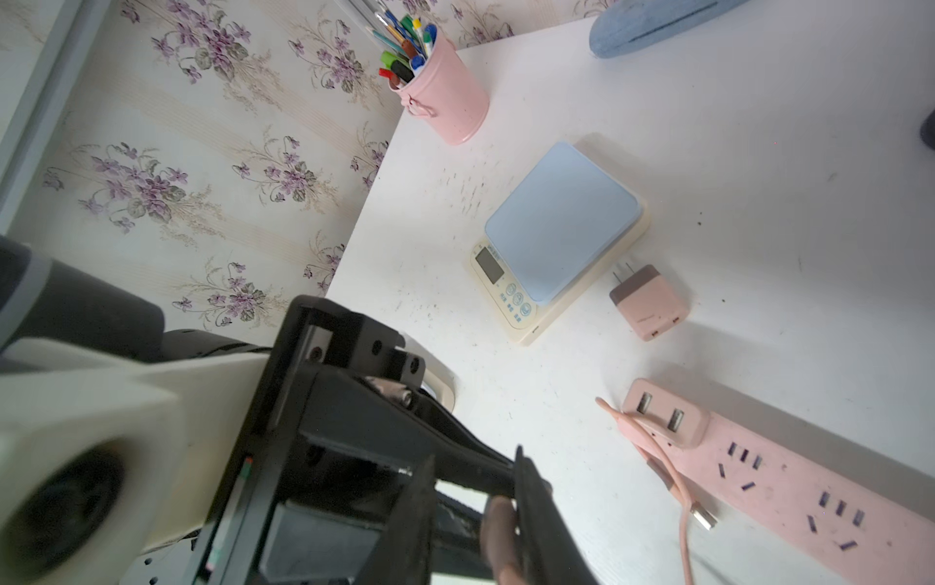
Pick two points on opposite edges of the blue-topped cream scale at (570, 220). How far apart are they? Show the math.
Real size ≈ 12.8 cm
Edge pixels: (504, 201), (591, 283)
Apparent size = √((591 - 504)² + (283 - 201)²) = 120 px
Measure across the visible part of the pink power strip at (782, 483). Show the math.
Real size ≈ 4.3 cm
Edge pixels: (762, 524), (797, 454)
Apparent size = √((797 - 762)² + (524 - 454)²) = 78 px
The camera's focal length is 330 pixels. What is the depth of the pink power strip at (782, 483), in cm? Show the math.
Depth = focal length × real size / apparent size = 330 × 4.3 / 78 = 18.2 cm
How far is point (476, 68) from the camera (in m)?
0.534
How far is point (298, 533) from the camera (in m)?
0.097
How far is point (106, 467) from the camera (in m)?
0.060
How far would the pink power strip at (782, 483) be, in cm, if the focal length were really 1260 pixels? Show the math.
Depth = focal length × real size / apparent size = 1260 × 4.3 / 78 = 69.5 cm
